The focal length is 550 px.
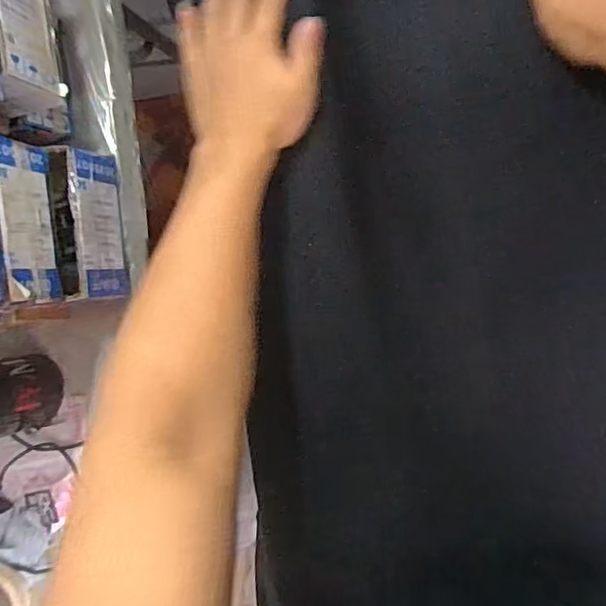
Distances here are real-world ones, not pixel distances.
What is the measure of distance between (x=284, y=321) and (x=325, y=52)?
8.69 inches

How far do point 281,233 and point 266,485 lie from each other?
20.5 centimetres

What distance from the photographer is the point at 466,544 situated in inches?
17.07

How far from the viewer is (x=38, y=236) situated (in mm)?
549

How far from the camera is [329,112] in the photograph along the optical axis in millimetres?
426

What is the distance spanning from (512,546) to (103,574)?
0.968 feet

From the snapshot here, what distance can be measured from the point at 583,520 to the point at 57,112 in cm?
65.5

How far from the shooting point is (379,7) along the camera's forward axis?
0.41 metres

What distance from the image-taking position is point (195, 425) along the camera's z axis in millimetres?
326

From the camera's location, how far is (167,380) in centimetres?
32.1

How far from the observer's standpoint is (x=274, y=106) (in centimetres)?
40.5

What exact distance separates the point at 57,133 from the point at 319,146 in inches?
14.05

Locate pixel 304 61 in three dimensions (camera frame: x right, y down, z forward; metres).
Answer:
(0.004, -0.194, 0.416)

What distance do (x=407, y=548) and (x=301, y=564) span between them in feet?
0.28

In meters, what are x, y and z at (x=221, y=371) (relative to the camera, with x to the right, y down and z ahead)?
(-0.044, 0.037, 0.346)

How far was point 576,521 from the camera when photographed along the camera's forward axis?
0.40 metres

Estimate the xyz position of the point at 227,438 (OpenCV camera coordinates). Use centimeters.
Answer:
(-3.9, 7.5, 34.1)

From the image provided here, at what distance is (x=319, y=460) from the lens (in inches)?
18.35
